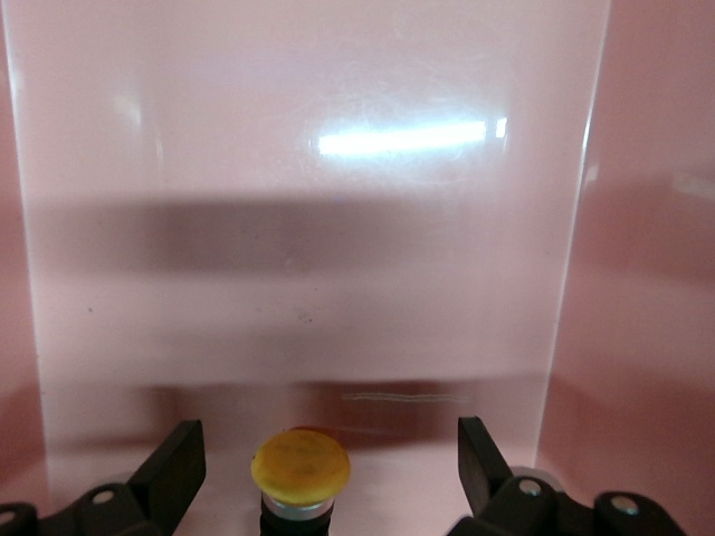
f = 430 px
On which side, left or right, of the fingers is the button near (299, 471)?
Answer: The button near (299, 471) lies to the gripper's left.
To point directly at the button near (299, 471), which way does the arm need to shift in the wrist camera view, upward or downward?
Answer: In the wrist camera frame, the gripper points at the button near (299, 471) by going down.
